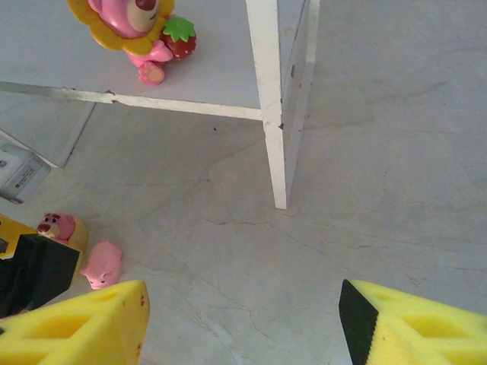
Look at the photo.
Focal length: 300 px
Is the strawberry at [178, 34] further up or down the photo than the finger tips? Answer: Up.
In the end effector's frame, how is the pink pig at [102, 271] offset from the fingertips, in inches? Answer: Left 5.3in; down 5.2in; forward 6.0in.
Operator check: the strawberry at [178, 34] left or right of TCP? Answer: Left.
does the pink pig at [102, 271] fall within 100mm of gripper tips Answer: Nope.
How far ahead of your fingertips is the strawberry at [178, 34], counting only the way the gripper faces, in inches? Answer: 4.6in.
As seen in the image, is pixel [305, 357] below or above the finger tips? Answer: Below.
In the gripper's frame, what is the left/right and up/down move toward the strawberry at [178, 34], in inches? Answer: Left 1.4in; up 2.9in.
